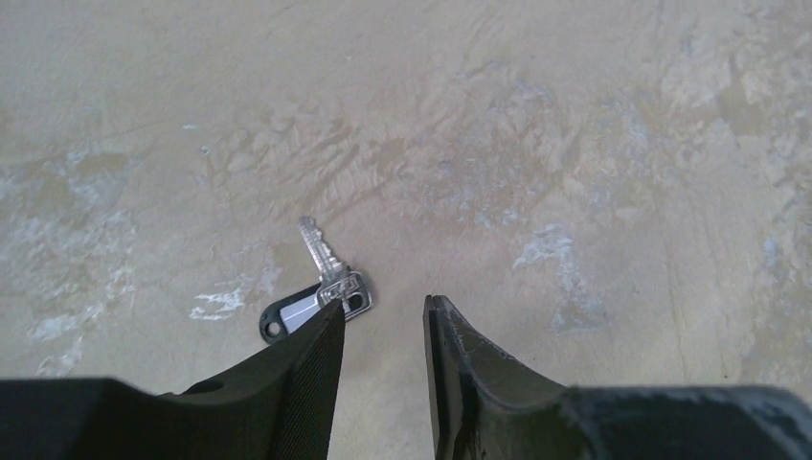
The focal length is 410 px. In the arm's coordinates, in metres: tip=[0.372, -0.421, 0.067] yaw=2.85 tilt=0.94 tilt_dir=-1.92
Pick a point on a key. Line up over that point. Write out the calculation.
Key: pixel (342, 287)
Going straight down, the gripper lands at: (386, 294)
Offset right in the image ≈ -0.021 m
Offset up in the image ≈ 0.003 m
Image right, in the arm's axes = (cos(yaw), sin(yaw)) = (cos(2.85), sin(2.85)) = (-0.958, 0.287)
Image up, in the arm's axes = (-sin(yaw), cos(yaw)) = (-0.287, -0.958)
Move = offset right · image right + offset up · image up = -0.021 · (-0.958, 0.287) + 0.003 · (-0.287, -0.958) = (0.019, -0.009) m
Target = tip + move = (0.372, -0.421) + (0.019, -0.009) = (0.391, -0.430) m
Distance to move = √(0.019² + (-0.009)²) = 0.021 m
Already lined up (within 0.02 m)? 0.021 ≥ 0.02, so no
